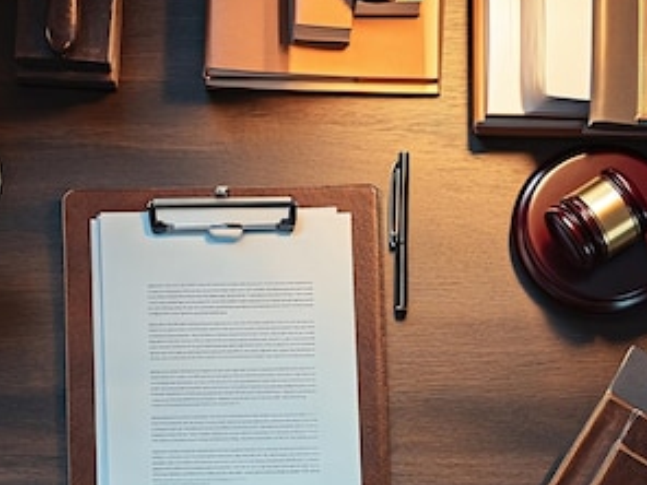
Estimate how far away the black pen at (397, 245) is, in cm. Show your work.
Edges: (398, 152), (398, 320)
Real size parallel to the image plane ≈ 13.3 cm
Apparent size = 320 - 152 = 168 px
Focal length ≈ 1420 px
Distance = focal length · real size / apparent size = 1420 · 13.3 / 168 = 112.4 cm
